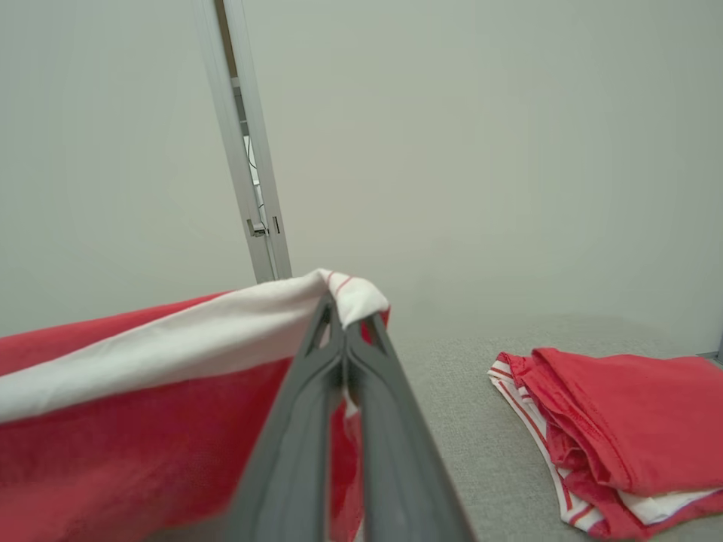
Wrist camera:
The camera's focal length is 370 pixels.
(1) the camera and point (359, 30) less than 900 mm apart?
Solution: Yes
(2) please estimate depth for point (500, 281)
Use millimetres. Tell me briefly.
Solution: Point (500, 281) is at a depth of 779 mm.
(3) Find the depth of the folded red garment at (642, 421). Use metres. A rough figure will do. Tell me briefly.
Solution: The folded red garment at (642, 421) is at a depth of 0.28 m.
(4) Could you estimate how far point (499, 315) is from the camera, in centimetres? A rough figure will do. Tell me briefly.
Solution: In camera coordinates, point (499, 315) has a depth of 80 cm.
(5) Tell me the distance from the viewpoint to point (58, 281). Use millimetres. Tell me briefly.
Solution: The range from the camera to point (58, 281) is 750 mm.
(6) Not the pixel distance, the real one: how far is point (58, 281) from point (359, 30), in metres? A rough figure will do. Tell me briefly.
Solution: Point (58, 281) and point (359, 30) are 0.79 m apart.
